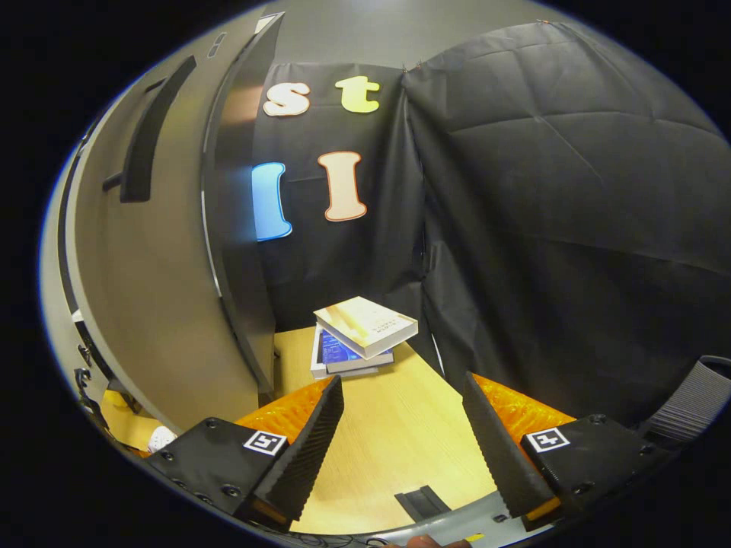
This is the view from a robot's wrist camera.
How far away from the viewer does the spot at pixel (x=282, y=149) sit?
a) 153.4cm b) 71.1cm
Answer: b
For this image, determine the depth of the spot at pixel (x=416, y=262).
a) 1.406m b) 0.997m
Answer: b
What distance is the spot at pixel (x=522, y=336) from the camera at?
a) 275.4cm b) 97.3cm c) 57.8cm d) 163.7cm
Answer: c
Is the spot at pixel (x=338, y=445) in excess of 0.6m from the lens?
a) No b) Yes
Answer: a
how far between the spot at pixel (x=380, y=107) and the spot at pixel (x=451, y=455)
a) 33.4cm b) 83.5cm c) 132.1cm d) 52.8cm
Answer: c
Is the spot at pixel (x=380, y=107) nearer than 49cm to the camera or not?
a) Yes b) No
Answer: b
